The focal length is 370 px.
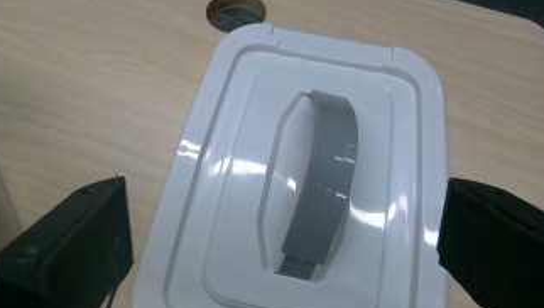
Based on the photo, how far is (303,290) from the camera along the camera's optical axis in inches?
7.80

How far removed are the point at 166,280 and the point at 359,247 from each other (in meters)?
0.11

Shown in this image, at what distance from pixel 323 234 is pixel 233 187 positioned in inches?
2.54

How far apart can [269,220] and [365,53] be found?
0.15 meters

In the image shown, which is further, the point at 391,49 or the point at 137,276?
the point at 391,49

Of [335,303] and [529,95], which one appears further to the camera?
[529,95]

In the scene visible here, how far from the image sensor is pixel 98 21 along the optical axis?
29.3 centimetres

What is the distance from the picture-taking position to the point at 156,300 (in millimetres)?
190

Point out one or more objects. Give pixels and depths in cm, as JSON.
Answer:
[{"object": "grey handle", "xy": [323, 183], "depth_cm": 19.1}, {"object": "lid", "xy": [233, 220], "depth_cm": 21.5}]

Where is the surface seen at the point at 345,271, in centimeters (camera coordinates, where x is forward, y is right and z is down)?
(20.5, 4.1, 6.6)

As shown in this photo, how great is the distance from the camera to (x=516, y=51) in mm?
302

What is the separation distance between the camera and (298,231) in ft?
0.63

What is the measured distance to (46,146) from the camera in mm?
240

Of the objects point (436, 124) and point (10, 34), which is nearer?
point (436, 124)

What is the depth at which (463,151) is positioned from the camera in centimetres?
25.7

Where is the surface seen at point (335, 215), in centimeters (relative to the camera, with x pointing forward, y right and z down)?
(19.1, 3.2, 3.2)

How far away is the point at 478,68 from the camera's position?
0.29m

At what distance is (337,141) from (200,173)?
87 millimetres
